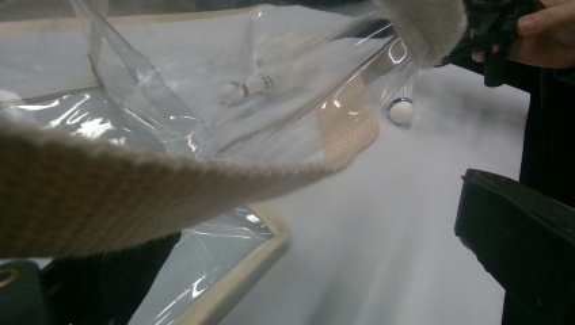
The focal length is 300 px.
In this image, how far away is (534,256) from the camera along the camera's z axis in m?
0.064

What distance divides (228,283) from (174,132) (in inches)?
5.77

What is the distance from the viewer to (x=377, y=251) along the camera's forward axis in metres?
0.192

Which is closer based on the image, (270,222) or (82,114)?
(270,222)

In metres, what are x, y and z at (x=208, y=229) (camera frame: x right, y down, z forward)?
(-0.047, 0.040, 0.175)

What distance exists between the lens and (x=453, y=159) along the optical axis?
29.6 cm

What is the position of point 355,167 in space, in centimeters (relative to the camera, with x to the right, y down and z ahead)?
(5.9, 0.4, 25.7)

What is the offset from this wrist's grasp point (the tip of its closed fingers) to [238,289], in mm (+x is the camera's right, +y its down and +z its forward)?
(-35, 57, 35)

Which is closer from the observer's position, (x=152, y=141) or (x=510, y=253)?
(x=510, y=253)

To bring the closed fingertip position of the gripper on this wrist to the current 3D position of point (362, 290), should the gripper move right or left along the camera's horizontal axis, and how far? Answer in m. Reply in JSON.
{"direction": "right", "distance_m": 0.033}

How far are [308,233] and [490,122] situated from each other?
0.329m

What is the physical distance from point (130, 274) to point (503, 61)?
1.441 feet

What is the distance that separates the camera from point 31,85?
0.816 feet

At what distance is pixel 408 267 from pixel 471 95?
36.8cm

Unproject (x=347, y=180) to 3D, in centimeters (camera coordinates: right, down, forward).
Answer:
(4.9, 1.5, 24.1)

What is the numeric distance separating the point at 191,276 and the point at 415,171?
20.9 cm

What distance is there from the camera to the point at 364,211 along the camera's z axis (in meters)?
0.217

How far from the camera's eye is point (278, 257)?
6.87 inches

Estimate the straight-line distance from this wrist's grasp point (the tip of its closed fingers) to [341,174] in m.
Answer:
0.137

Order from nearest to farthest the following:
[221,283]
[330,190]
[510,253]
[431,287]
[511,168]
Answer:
[510,253] < [221,283] < [431,287] < [330,190] < [511,168]

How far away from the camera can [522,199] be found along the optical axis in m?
0.069

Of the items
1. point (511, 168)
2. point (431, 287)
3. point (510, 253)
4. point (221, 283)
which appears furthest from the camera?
point (511, 168)

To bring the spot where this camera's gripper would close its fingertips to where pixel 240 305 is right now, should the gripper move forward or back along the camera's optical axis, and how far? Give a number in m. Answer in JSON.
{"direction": "forward", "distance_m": 0.036}

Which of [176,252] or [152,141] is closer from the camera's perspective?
[176,252]

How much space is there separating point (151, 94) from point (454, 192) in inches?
11.39

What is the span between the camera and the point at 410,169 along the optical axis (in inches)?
10.54

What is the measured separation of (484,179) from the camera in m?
0.078
